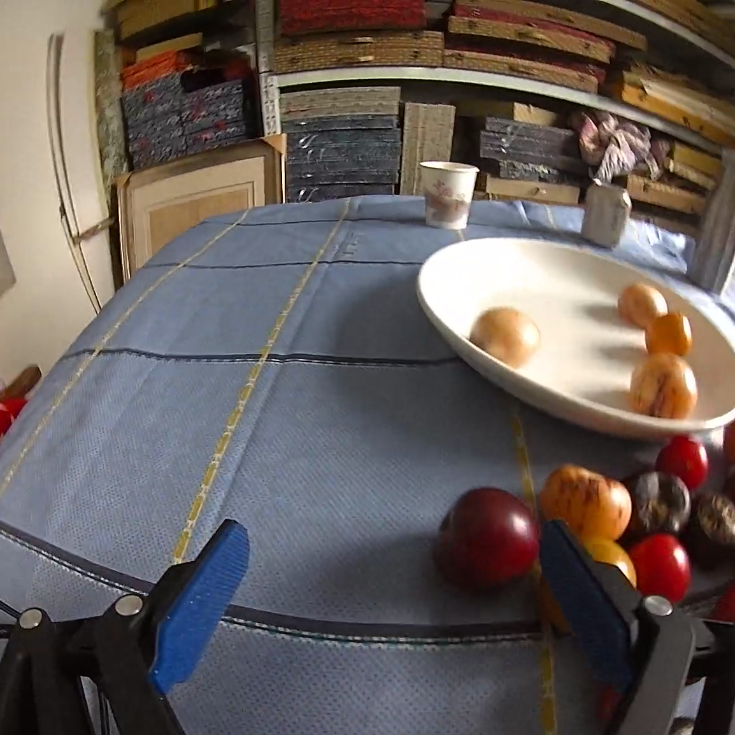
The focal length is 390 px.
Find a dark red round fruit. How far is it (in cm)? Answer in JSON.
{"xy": [488, 535], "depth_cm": 12.5}
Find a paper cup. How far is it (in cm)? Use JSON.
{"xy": [446, 182], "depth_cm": 41.1}
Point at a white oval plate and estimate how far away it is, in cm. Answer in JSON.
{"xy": [566, 288], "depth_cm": 32.0}
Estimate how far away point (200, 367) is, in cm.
24.4
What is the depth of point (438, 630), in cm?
13.2
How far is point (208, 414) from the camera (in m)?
0.213
